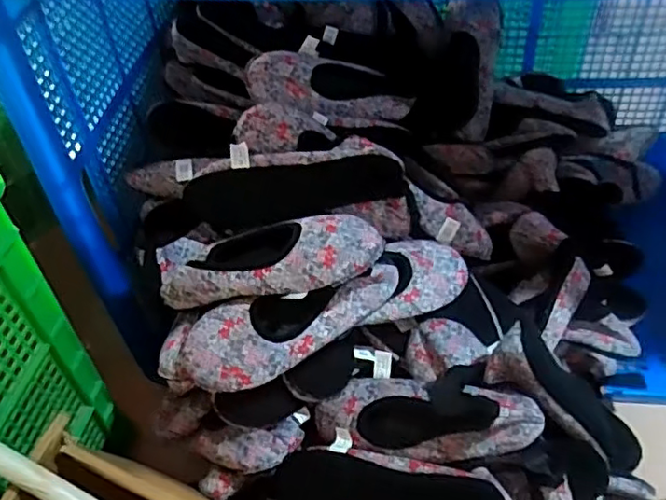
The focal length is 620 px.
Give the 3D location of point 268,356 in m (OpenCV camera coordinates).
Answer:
(-0.069, 0.114, 0.665)

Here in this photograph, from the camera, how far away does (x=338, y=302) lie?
2.312 ft

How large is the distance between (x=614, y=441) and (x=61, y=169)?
29.45 inches

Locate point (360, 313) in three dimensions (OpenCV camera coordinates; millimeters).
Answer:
(32, 73, 714)

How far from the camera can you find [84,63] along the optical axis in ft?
2.574

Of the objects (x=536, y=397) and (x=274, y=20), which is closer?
(x=536, y=397)

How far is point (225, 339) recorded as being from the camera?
66.5 centimetres

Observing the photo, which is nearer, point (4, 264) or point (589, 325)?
point (4, 264)

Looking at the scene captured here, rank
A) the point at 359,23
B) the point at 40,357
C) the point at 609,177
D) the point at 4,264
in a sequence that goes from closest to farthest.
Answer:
1. the point at 4,264
2. the point at 40,357
3. the point at 359,23
4. the point at 609,177

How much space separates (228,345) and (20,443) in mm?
271

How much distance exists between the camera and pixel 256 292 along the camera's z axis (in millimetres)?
664

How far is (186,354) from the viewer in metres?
0.669

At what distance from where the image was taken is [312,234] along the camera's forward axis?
2.188 ft

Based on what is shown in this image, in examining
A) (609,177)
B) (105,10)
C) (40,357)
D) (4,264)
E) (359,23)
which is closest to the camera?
(4,264)

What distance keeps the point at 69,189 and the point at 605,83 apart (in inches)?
38.74

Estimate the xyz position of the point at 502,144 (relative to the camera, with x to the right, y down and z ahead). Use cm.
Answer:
(28.7, -17.9, 105.1)

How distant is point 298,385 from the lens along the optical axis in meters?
0.733

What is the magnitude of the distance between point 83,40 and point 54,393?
17.32 inches

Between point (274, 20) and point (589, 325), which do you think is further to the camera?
point (274, 20)

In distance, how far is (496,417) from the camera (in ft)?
1.990

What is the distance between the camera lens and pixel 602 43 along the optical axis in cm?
114.8

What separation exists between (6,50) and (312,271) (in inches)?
15.09

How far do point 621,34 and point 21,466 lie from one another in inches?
45.65
